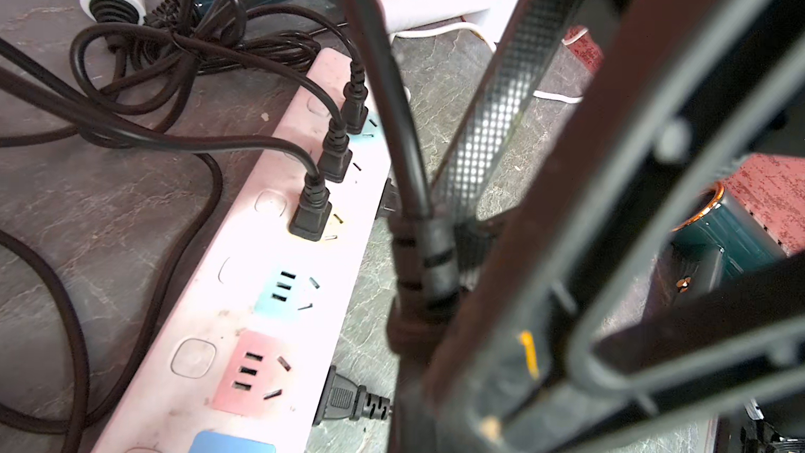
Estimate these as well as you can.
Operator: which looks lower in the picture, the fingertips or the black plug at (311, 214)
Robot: The fingertips
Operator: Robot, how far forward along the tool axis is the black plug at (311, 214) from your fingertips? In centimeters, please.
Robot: 12.1 centimeters
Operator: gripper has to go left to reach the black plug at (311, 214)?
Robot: Yes
